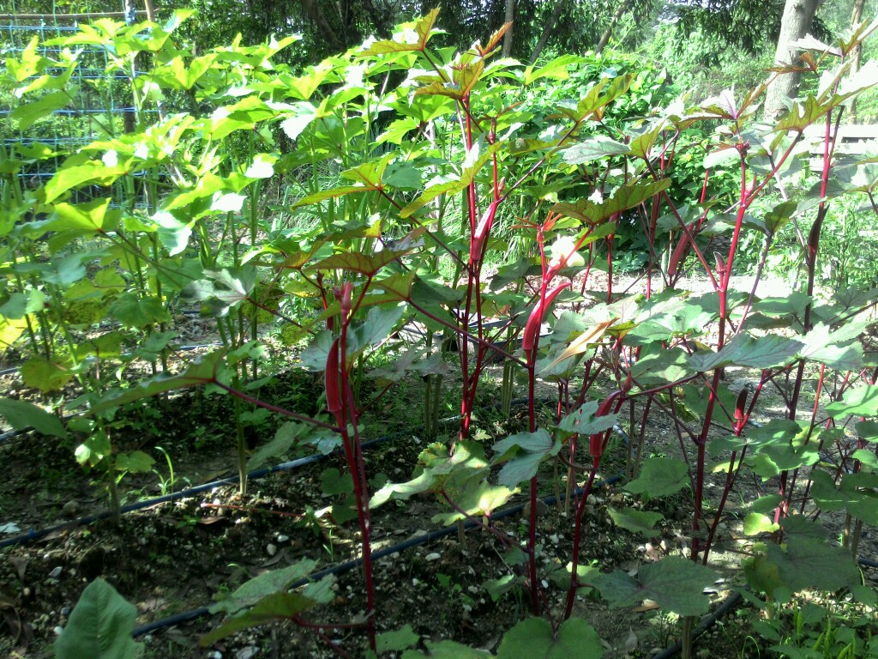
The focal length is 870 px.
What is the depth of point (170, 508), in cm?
216.0
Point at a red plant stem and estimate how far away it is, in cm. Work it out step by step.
Location: (717, 373)
Opposite edges: (692, 556), (744, 148)
Size in the image = sqrt((744 - 692)^2 + (556 - 148)^2) = 411 px
Real size ≈ 80.5 cm
Distance = focal length * real size / size in the image = 870 * 80.5 / 411 = 170.4 cm
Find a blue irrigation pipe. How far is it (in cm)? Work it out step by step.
Location: (374, 554)
Opposite edges: (132, 631), (620, 477)
Size in the image = sqrt((620 - 132)^2 + (631 - 477)^2) = 512 px
Real size ≈ 117.5 cm
Distance = focal length * real size / size in the image = 870 * 117.5 / 512 = 199.7 cm
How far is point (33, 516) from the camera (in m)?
2.15
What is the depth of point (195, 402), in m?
2.64
